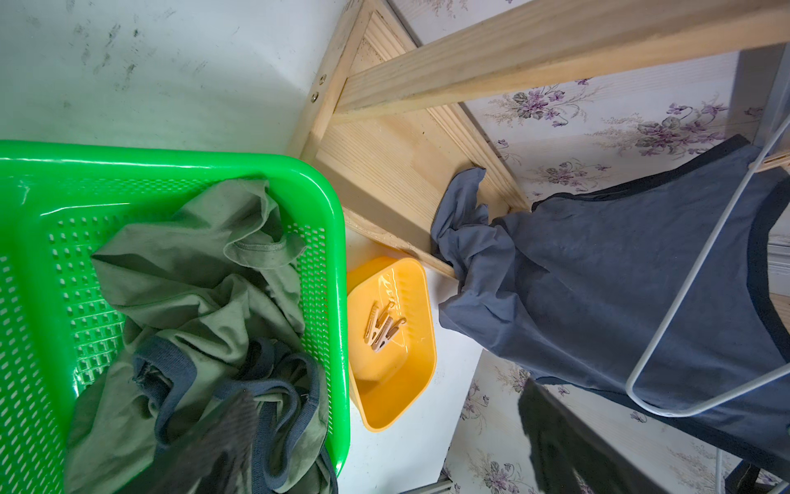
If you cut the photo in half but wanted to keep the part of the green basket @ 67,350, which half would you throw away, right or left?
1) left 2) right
2) right
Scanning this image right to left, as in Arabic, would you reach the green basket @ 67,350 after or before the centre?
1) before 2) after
2) after
